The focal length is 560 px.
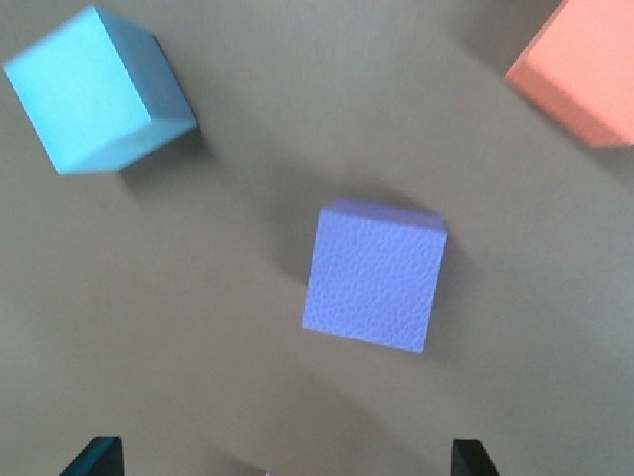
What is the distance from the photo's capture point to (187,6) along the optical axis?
0.322 m

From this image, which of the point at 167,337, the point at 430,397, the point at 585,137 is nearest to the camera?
the point at 585,137

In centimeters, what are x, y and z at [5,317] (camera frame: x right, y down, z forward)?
(-21.3, 5.4, 37.8)

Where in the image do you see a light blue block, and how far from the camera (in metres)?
(97, 91), 0.279 metres

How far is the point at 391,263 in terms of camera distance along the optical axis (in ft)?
0.865

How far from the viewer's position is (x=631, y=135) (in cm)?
23.6

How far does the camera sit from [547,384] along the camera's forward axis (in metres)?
0.319

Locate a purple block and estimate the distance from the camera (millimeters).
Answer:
(377, 273), 266 millimeters

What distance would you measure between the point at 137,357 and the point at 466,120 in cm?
25.2

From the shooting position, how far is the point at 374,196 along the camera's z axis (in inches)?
12.61

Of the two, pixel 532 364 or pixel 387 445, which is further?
pixel 387 445

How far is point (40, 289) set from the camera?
0.369m

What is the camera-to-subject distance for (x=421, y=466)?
0.341 metres

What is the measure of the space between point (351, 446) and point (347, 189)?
162 millimetres

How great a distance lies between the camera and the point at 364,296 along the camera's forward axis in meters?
0.269

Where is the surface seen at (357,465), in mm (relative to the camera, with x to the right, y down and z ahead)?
(26, 145, 349)

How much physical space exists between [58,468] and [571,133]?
1.309 feet

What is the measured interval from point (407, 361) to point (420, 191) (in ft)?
0.333

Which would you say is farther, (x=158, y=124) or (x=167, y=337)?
(x=167, y=337)
